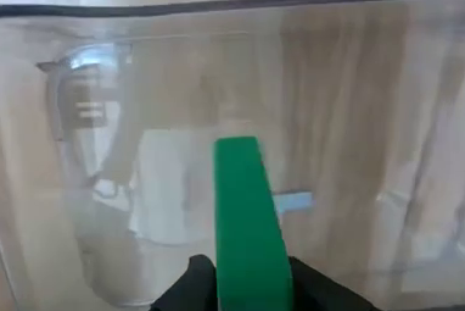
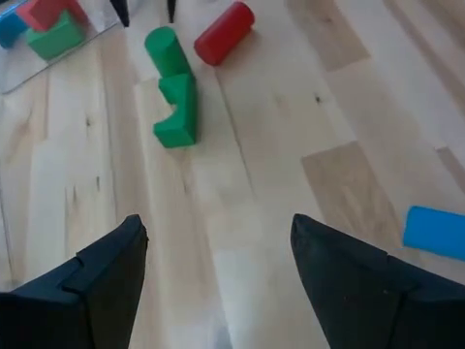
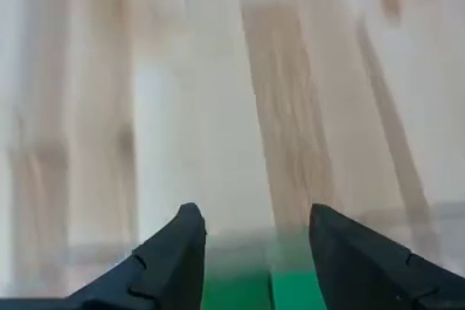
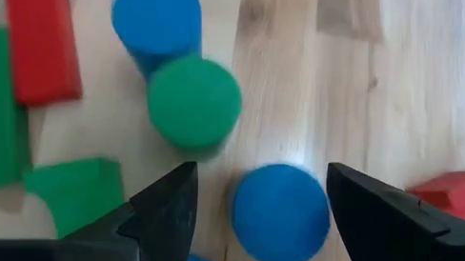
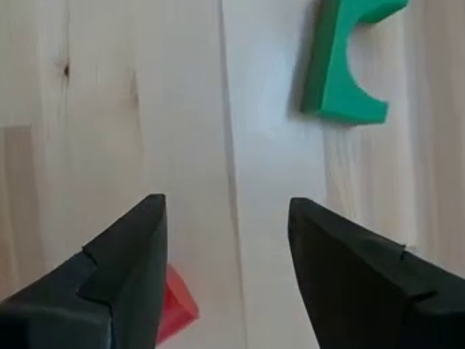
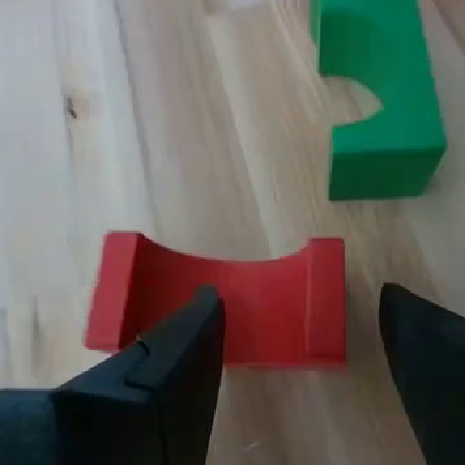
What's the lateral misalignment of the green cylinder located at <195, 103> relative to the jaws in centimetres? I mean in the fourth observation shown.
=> Left: 2.5 cm.
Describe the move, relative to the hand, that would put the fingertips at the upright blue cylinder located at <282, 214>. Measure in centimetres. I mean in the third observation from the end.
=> Right: 0.2 cm, then down: 0.2 cm, then back: 1.9 cm.
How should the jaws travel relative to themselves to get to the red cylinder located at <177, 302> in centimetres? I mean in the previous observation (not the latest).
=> Left: 1.7 cm, then down: 7.3 cm, then forward: 5.2 cm.
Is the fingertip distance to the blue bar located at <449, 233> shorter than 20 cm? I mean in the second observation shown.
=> Yep.
